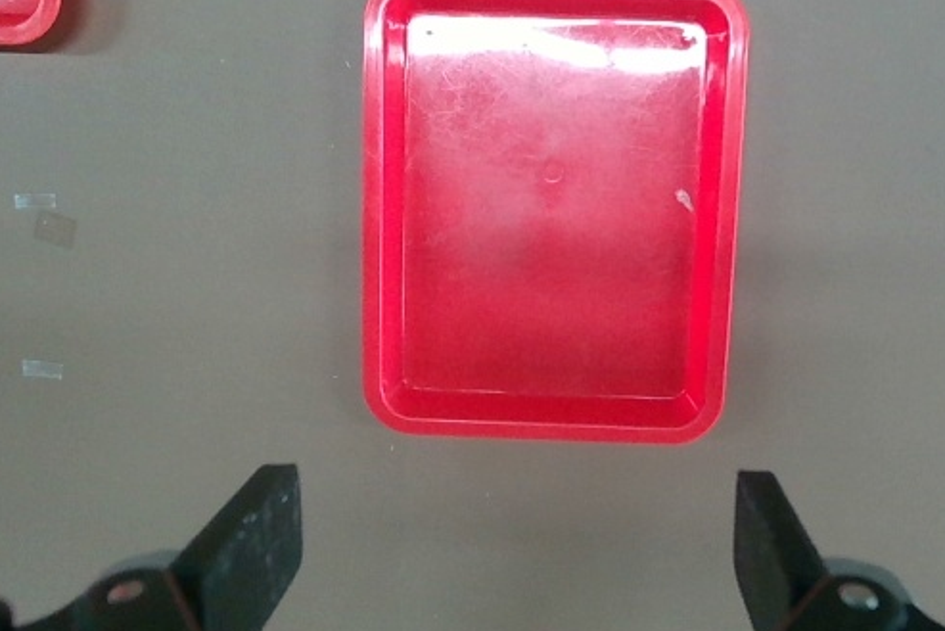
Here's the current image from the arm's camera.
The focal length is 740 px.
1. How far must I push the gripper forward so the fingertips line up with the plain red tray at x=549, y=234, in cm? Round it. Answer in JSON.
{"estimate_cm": 39}
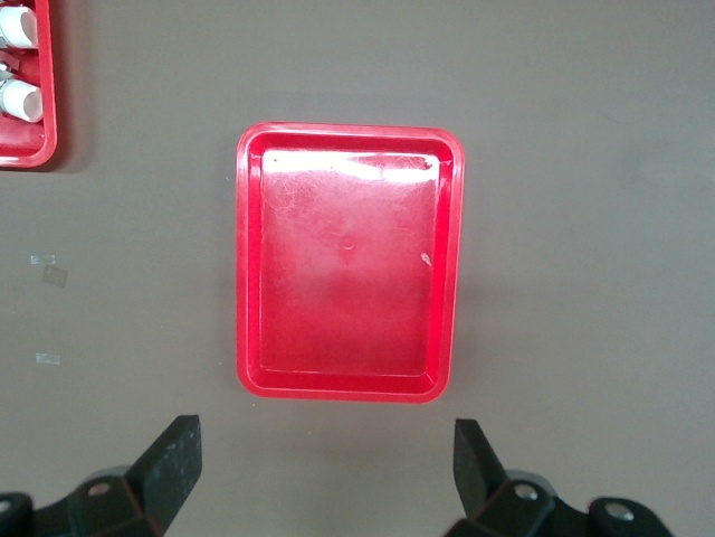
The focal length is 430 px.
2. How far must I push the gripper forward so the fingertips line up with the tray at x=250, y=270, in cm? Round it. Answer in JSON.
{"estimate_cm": 37}
